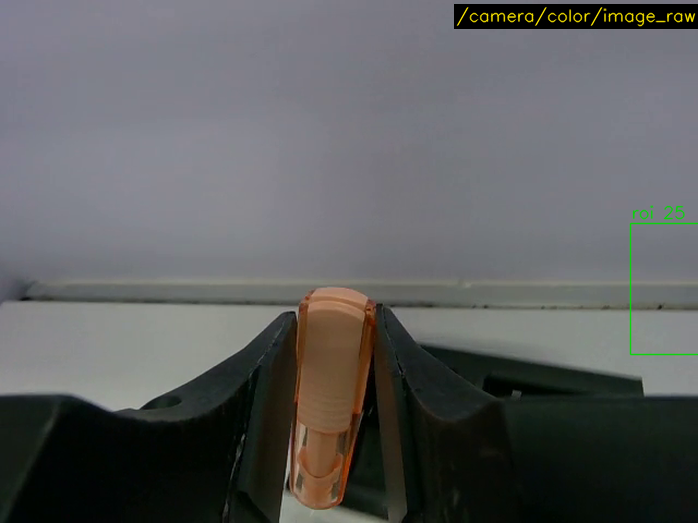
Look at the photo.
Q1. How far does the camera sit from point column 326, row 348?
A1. 140 mm.

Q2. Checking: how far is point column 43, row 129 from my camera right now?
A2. 403 mm.

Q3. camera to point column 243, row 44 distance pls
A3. 315 mm.

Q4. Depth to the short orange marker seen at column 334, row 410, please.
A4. 146 mm.

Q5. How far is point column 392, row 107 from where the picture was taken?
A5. 338 mm.

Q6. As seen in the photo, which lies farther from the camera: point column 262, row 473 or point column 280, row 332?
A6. Point column 280, row 332.

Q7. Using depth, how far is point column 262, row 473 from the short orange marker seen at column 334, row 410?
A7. 68 mm.

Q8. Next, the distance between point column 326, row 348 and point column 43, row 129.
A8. 417 mm.

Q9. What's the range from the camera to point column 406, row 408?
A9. 71 mm.

